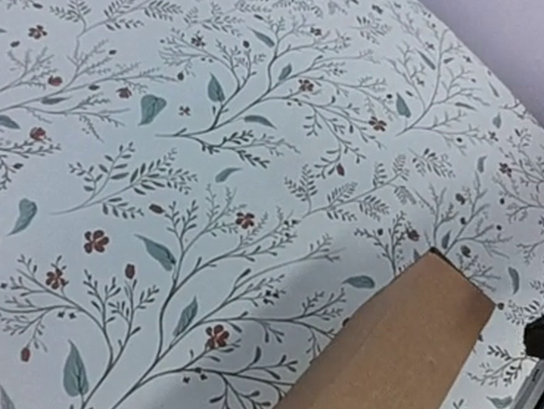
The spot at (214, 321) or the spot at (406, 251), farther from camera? The spot at (406, 251)
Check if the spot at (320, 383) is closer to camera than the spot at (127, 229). Yes
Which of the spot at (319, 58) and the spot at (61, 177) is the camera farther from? The spot at (319, 58)
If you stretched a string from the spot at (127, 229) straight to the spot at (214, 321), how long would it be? 8.1 cm
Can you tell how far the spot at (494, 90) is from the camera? 58.1 cm
